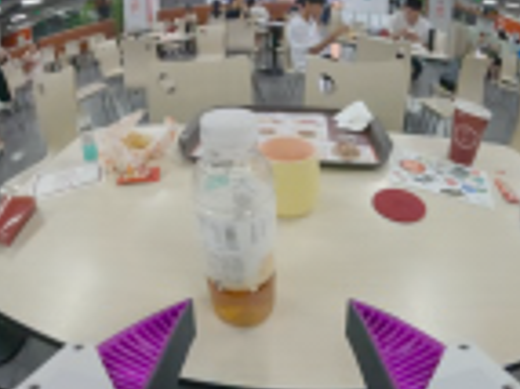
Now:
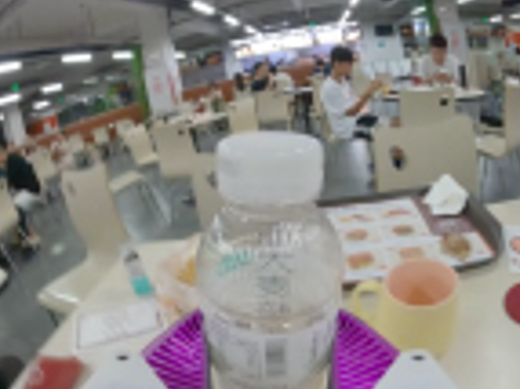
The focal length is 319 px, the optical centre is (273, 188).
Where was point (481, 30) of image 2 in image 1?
[472, 8]
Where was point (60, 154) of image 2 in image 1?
[31, 64]
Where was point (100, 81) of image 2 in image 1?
out of view
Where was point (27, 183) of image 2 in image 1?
out of view
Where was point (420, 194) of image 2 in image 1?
[333, 112]
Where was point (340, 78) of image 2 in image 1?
[308, 17]
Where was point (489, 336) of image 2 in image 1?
[349, 214]
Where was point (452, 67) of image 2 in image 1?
[423, 29]
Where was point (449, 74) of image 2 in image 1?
[417, 34]
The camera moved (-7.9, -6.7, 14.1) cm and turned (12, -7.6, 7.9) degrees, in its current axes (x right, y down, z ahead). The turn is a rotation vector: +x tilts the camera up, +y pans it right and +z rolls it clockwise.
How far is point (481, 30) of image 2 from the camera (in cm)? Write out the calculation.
Match in image 1: (472, 8)
Lens distortion: too large to triangulate
Estimated depth ≈ 567.3 cm
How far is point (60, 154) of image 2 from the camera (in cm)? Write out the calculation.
Match in image 1: (31, 64)
Lens distortion: too large to triangulate
Estimated depth ≈ 463.8 cm
